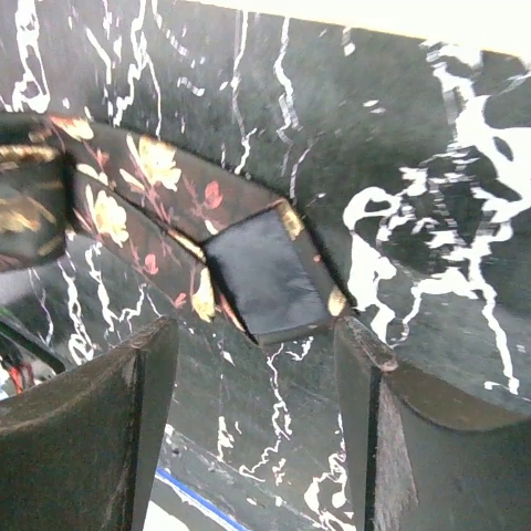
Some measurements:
fingertip distance (the fabric located at <6, 177>):
0.138 meters
